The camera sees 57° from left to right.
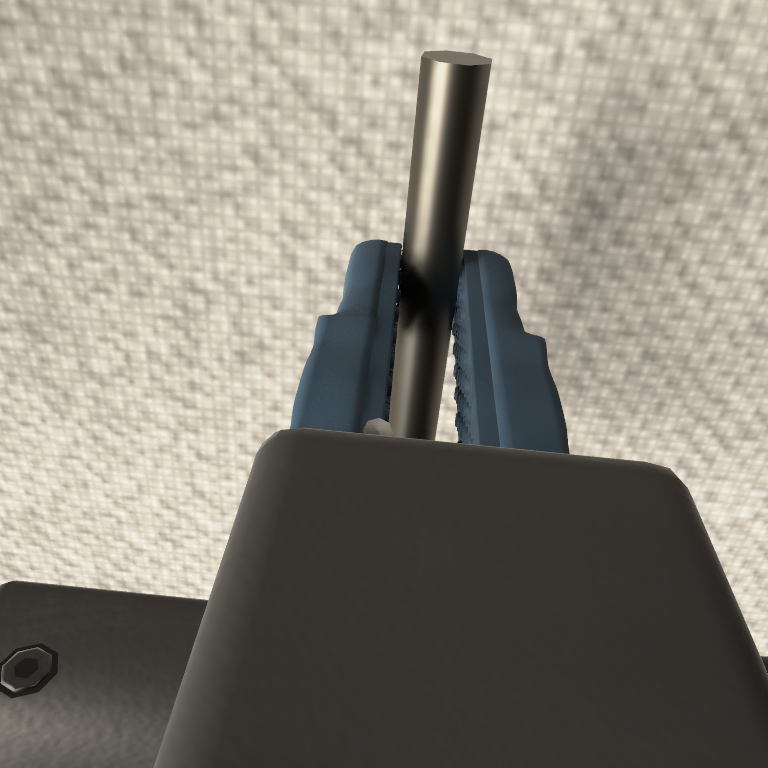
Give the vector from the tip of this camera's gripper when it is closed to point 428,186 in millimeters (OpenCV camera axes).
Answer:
(-2, -14, -26)

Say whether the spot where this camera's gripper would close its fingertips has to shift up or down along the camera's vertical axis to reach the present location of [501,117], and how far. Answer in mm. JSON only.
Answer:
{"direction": "up", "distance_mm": 47}

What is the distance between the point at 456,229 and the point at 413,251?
0.034 ft

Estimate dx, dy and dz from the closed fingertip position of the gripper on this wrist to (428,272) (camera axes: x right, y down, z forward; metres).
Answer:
(-0.001, 0.001, -0.016)

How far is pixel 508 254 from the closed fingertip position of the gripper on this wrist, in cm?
5.6

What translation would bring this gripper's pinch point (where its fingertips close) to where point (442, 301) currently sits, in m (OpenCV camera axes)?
(0.002, 0.007, -0.011)

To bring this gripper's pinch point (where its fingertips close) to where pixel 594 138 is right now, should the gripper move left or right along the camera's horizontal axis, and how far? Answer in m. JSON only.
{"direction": "right", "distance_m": 0.047}

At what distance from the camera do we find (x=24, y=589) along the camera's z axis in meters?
0.064

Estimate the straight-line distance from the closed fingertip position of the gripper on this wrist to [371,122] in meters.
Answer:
0.057

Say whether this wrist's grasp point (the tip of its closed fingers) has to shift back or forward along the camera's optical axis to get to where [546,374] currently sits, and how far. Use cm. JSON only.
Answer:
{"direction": "back", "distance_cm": 4.7}

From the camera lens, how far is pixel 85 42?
0.617 ft

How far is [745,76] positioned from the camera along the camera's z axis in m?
0.182

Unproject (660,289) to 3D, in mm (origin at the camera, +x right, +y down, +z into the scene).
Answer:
(85, -29, 217)

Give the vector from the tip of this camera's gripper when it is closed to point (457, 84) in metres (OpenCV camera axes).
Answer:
(0.003, -0.030, -0.037)

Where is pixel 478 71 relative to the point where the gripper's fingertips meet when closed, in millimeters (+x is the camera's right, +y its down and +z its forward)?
(7, -32, -37)

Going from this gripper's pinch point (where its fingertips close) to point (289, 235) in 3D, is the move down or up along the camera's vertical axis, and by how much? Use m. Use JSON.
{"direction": "up", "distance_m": 0.020}

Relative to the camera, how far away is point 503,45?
7.16 inches

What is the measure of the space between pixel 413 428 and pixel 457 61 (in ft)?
0.274

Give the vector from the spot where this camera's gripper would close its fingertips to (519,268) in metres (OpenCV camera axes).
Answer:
(0.031, -0.010, 0.050)
